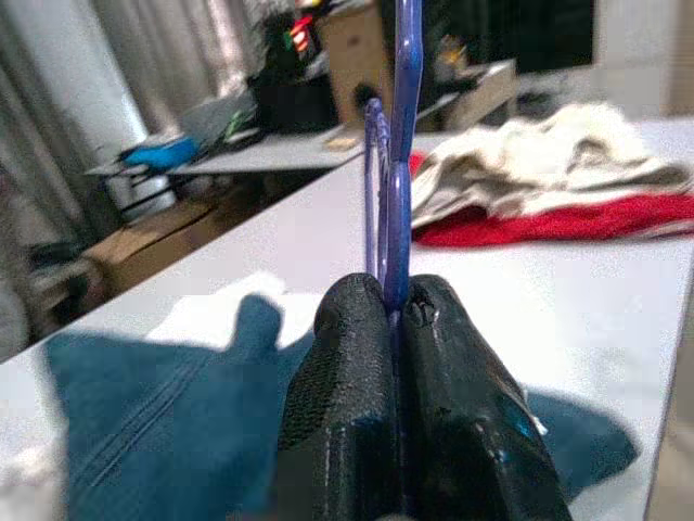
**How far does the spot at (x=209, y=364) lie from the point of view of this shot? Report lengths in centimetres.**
33.5 centimetres

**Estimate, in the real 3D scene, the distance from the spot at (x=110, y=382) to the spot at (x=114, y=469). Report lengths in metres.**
0.057 metres

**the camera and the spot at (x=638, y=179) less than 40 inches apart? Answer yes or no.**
yes

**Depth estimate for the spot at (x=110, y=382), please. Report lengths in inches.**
10.9 inches

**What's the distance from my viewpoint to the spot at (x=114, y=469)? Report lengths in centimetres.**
24.1 centimetres

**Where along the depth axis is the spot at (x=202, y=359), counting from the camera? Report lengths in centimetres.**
33.7 centimetres

